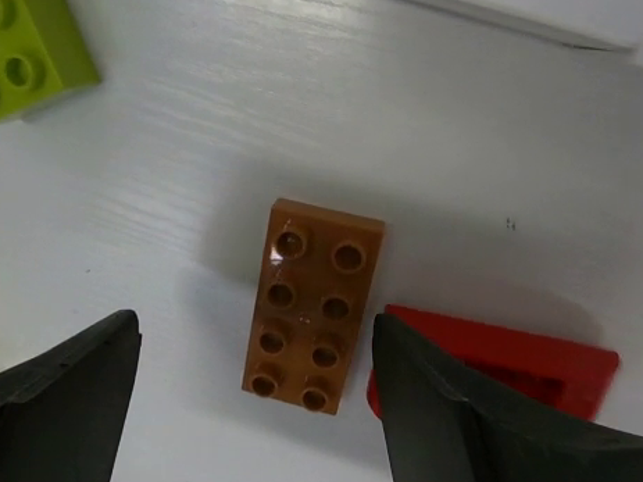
**For the slowest grab of the red lego at <565, 375>, should the gripper parked at the right or left edge of the picture be used?**
left

**Rotate this image 180 degrees: would the orange studded plastic brick at <322, 252> then appear higher than the red lego at <565, 375>?**
no

**Which of the red lego at <565, 375> or the orange studded plastic brick at <322, 252> does not have the other one to its right, from the camera's view?**
the red lego

**Measuring distance in pixels from the image's bottom edge, which of the orange studded plastic brick at <322, 252> or the red lego at <565, 375> is farther?**
the orange studded plastic brick

